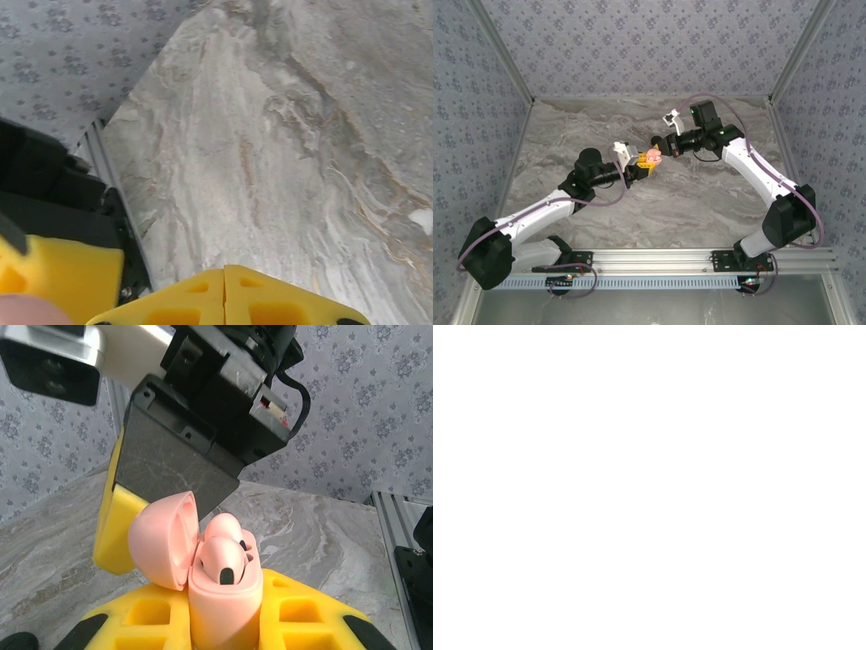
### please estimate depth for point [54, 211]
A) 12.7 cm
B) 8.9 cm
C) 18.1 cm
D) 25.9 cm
A

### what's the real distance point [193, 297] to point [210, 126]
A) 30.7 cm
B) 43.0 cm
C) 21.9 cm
B

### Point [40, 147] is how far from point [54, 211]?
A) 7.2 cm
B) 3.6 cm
B

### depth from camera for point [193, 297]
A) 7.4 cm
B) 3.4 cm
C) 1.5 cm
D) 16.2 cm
A

